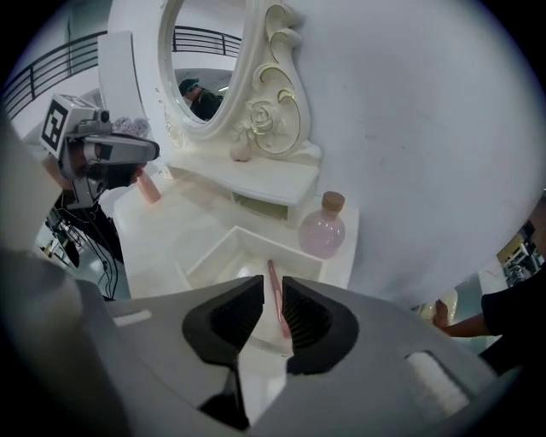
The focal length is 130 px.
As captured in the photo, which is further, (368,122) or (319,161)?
(319,161)

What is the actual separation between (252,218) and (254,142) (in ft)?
0.601

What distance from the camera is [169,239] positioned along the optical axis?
264mm

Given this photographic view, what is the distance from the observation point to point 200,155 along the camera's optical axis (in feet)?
1.275

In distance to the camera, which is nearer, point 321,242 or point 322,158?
point 321,242

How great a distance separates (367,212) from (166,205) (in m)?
0.583

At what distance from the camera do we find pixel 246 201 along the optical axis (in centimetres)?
33.2

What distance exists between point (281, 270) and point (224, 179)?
0.202m

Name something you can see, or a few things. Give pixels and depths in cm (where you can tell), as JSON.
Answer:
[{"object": "thin pink makeup stick", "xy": [276, 294]}, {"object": "cork", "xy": [333, 201], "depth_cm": 16.1}, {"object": "open white drawer", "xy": [208, 261], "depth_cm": 17.5}]

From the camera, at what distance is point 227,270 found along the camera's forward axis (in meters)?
0.206

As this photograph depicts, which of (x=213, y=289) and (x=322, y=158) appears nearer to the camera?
(x=213, y=289)

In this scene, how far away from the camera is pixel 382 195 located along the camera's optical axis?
232 millimetres

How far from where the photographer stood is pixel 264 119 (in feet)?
0.721

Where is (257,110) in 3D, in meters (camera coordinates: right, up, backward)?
(-0.031, 0.213, -0.217)

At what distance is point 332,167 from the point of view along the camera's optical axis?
10.27 inches

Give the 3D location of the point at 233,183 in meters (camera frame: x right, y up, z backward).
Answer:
(-0.074, 0.060, -0.231)

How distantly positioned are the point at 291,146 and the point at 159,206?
1.477ft

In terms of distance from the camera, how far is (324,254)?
0.201m
